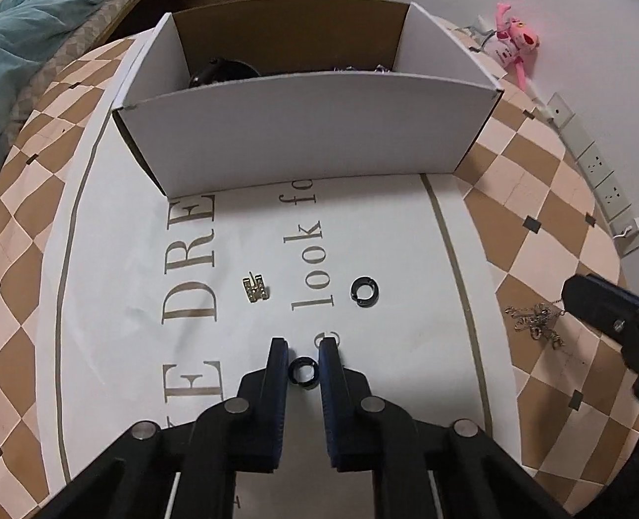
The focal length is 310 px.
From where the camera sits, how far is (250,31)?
168 mm

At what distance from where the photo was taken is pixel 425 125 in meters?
0.14

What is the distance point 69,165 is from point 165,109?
5.73 inches

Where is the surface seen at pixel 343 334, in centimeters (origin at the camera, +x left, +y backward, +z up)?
(-1.1, -13.4, -3.4)

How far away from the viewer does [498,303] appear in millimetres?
145

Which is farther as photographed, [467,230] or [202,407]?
[467,230]

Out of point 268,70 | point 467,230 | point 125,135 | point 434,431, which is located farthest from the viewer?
point 268,70

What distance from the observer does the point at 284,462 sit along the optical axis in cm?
10.9

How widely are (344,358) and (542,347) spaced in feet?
0.39

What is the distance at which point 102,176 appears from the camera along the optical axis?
162 mm

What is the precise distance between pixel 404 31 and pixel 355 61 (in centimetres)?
4.8

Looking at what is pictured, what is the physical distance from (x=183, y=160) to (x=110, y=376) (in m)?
0.11

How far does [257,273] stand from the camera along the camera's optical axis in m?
0.14

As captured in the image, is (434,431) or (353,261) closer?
(434,431)

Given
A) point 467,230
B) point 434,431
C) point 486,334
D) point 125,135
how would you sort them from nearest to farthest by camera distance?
point 434,431 < point 125,135 < point 486,334 < point 467,230

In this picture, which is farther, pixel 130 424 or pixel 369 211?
pixel 369 211

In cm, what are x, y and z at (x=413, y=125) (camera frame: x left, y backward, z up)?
(-4.7, -13.5, 6.6)

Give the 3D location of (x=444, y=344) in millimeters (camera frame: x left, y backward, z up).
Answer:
(-61, -135, -41)

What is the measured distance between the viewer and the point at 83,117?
0.617 ft

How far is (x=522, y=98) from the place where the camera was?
234mm

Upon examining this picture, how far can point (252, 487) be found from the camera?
0.10m

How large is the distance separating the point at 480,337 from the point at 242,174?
5.90 inches

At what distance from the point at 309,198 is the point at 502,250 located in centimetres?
11.8
